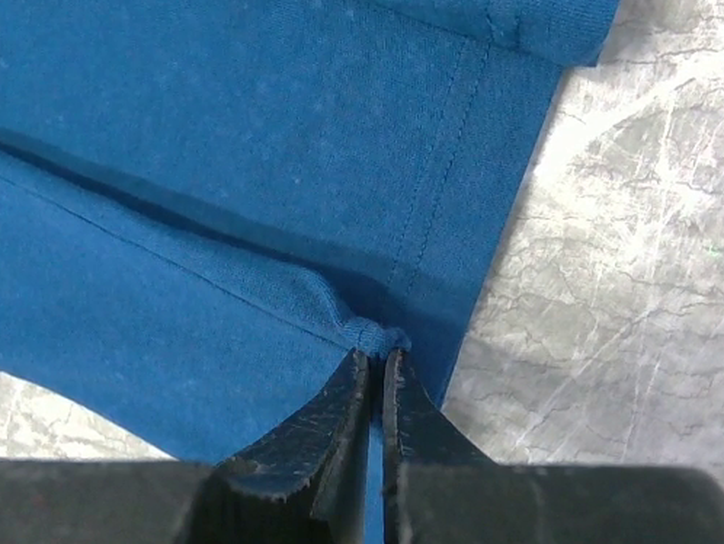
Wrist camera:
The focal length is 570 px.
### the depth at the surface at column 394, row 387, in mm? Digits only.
112

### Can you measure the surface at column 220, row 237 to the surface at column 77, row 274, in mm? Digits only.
56

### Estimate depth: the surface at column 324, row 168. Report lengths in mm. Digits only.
163

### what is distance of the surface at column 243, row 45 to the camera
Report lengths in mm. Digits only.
162

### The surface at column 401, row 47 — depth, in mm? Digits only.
147

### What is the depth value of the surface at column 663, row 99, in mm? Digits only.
130

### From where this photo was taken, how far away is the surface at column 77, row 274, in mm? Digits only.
198

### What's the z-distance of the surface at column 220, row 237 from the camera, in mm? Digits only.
181

